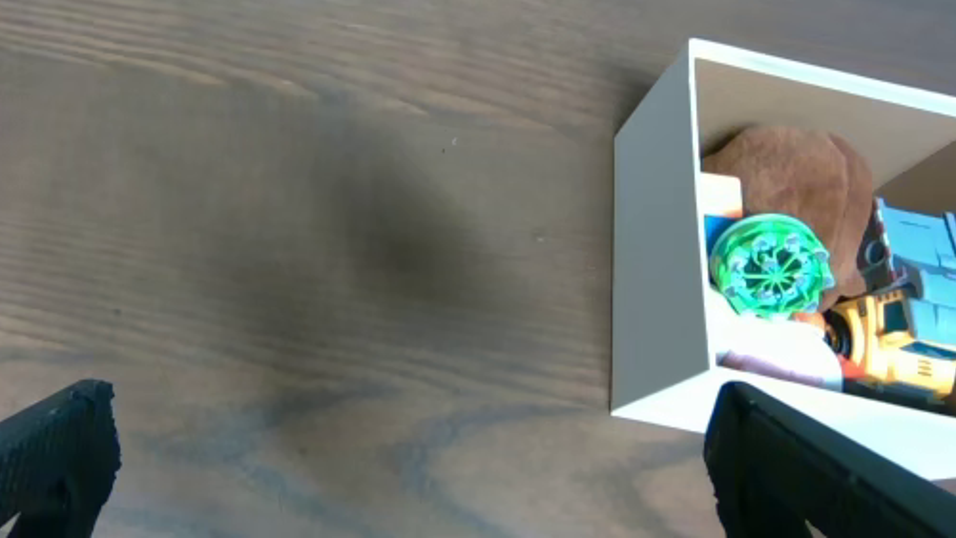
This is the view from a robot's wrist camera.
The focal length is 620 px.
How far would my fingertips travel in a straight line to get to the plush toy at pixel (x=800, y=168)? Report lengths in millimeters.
318
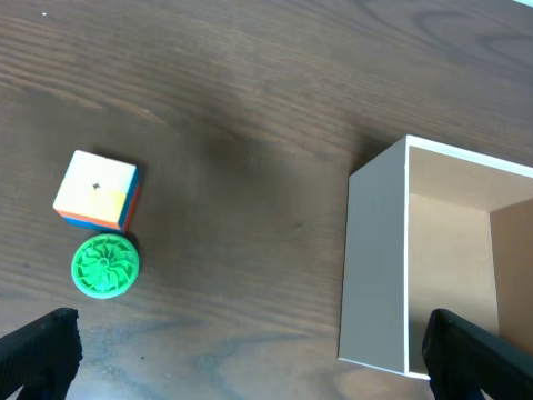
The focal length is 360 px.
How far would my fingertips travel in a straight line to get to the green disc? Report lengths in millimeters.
223
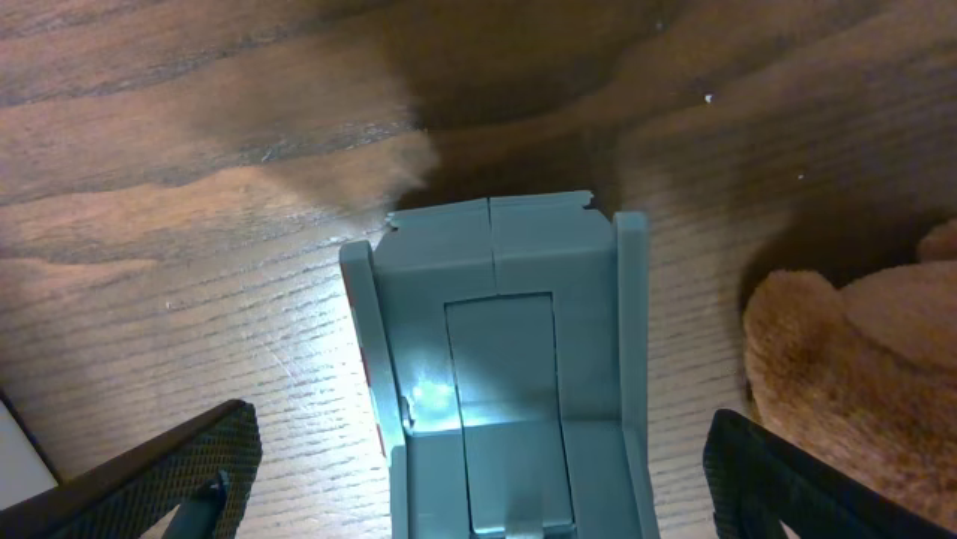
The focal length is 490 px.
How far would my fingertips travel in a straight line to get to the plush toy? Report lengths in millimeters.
87
